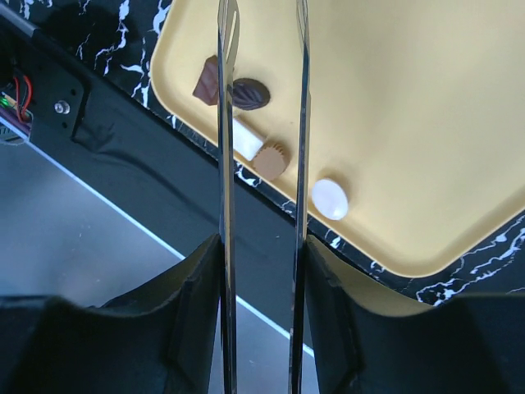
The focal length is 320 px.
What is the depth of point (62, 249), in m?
0.428
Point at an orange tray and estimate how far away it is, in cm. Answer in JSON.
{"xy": [418, 82], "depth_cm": 23.1}
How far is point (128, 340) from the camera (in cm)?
4.9
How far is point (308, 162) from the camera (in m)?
0.278
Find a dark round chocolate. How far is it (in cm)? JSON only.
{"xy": [250, 93], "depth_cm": 25.5}
